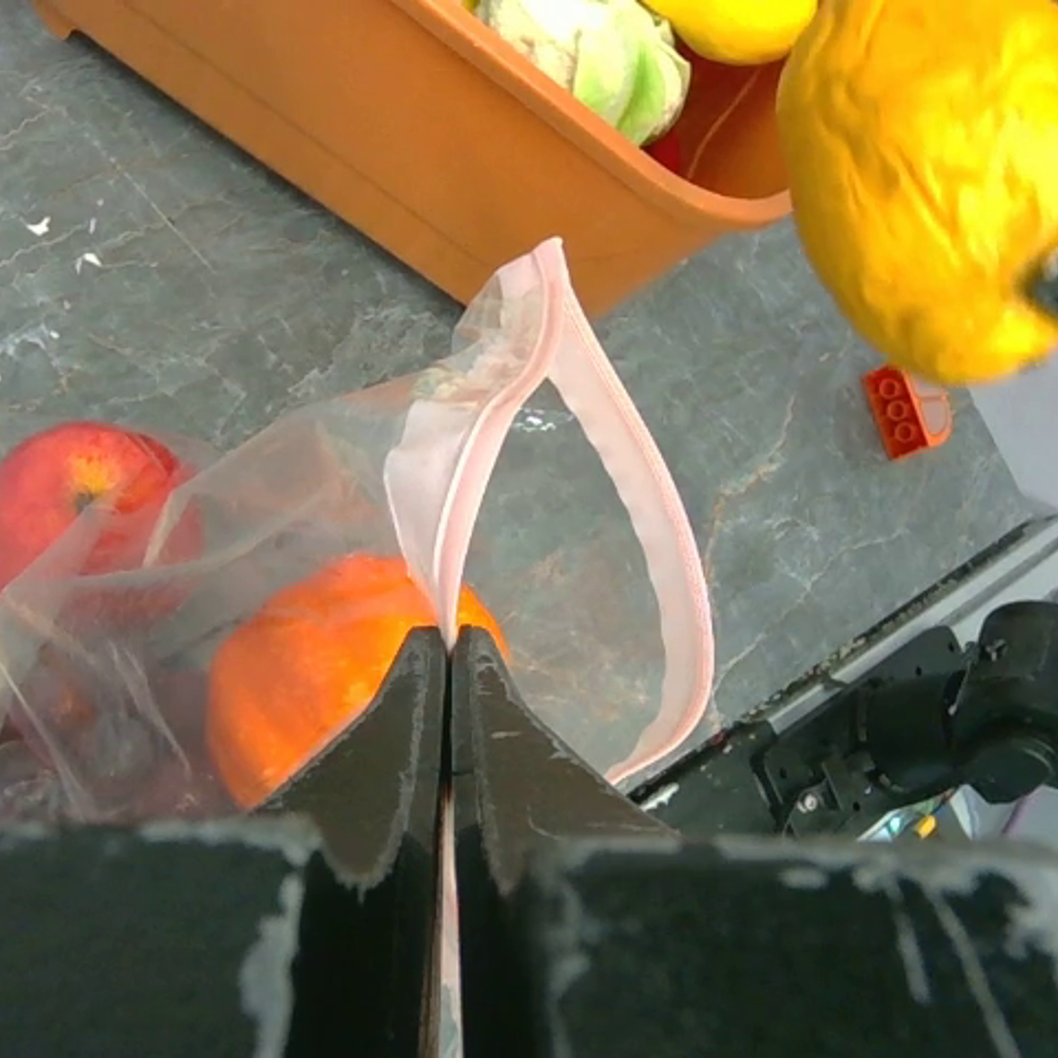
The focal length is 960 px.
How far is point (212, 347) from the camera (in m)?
0.439
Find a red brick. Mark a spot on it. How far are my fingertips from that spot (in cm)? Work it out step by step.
Where the fingertips would meet: at (450, 651), depth ≈ 14.9 cm
Red brick: at (902, 413), depth ≈ 64.0 cm
Ahead = object depth − fingertip depth = 64.0 − 14.9 = 49.1 cm
Right of the fingertips ≈ 29.9 cm
Down from the fingertips ≈ -9.9 cm
Distance = √(ahead² + right² + down²) = √(49.1² + 29.9² + (-9.9)²) = 58.3 cm
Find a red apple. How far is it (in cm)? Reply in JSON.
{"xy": [65, 483], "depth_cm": 32.2}
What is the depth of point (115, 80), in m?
0.454
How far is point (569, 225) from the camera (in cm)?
40.5
